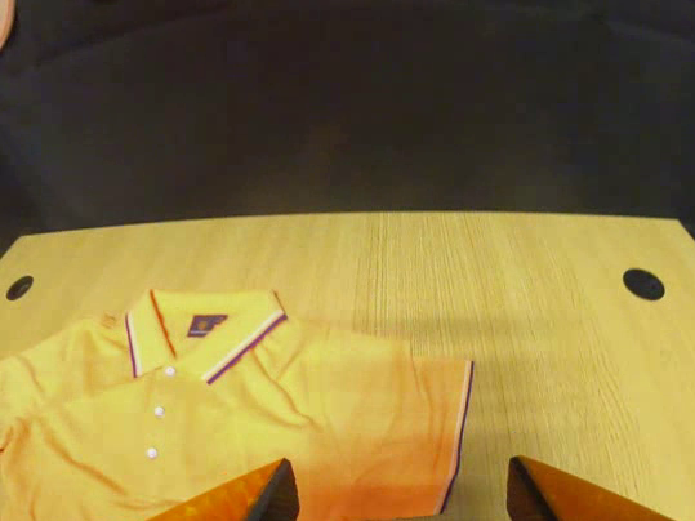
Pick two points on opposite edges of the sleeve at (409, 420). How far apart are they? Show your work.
Real size: about 10.3 cm
Opposite edges: (329, 430), (465, 414)
Apparent size = sqrt((465 - 329)^2 + (430 - 414)^2) = 137 px
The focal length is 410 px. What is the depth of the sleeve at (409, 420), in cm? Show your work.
Distance = focal length * real size / apparent size = 410 * 10.3 / 137 = 30.8 cm
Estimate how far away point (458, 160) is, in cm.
43.0
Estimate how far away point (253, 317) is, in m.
0.365
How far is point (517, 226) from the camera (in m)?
0.474
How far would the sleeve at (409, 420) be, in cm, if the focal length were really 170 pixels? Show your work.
Distance = focal length * real size / apparent size = 170 * 10.3 / 137 = 12.8 cm
